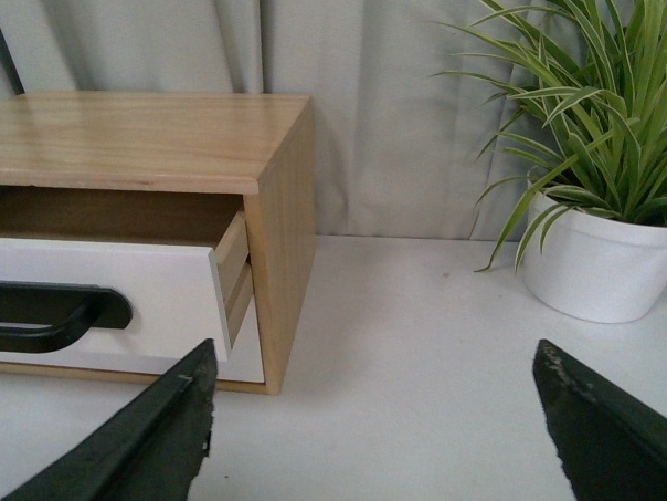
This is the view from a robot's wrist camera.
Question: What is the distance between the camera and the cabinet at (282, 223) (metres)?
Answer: 0.370

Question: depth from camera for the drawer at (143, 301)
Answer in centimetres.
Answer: 25.0

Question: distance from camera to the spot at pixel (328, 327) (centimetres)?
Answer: 47.7

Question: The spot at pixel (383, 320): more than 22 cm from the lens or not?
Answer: yes

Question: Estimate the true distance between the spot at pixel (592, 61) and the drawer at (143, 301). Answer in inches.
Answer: 18.7

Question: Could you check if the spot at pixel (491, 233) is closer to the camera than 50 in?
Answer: yes

